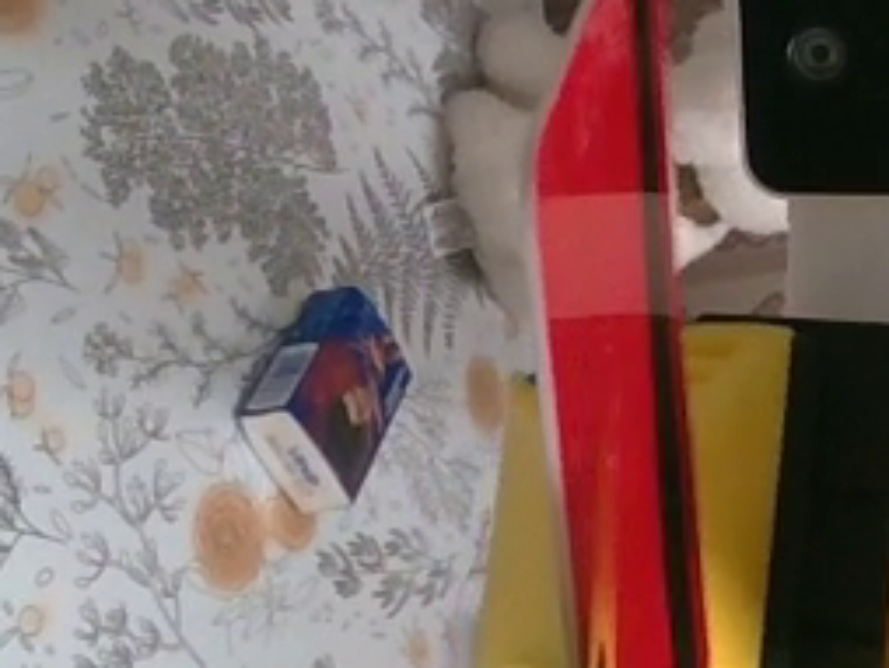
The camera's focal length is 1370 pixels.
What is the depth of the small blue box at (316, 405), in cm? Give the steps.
Actual span ≈ 8.3 cm
Endpoints: (280, 487), (366, 296)
Apparent span = √((366 − 280)² + (487 − 296)²) = 209 px
Depth = focal length × actual span / apparent span = 1370 × 8.3 / 209 = 54.4 cm
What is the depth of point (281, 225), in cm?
55.2
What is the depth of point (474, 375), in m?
0.68
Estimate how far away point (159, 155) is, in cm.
49.0
